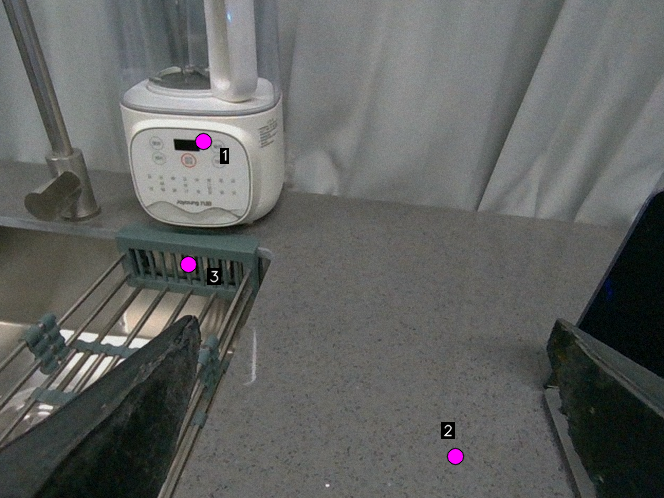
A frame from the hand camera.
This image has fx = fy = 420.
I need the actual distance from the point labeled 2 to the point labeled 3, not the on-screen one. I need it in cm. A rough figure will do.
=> 41 cm
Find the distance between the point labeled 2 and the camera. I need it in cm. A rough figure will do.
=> 33 cm
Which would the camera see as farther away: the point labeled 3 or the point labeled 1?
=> the point labeled 3
